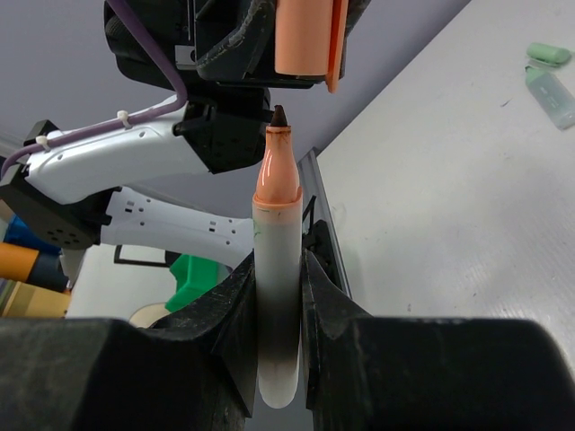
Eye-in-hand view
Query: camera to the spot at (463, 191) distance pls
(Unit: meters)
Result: 0.442 m or so.
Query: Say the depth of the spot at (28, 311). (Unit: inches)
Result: The spot at (28, 311) sits about 81.6 in away.
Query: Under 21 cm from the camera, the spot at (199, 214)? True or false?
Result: false
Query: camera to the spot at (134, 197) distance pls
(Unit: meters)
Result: The depth is 0.438 m.
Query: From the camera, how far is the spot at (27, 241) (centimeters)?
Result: Looks like 234.0 cm.
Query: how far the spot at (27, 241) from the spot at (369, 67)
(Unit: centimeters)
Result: Straight line: 260.6 cm.
